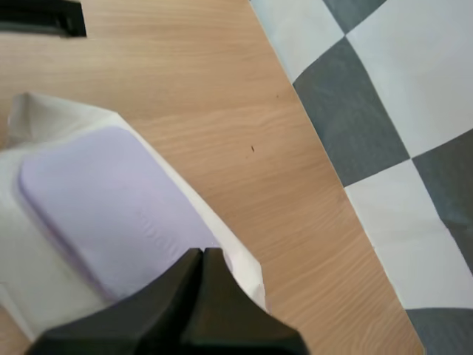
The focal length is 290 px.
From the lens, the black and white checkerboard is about 30 centimeters away.
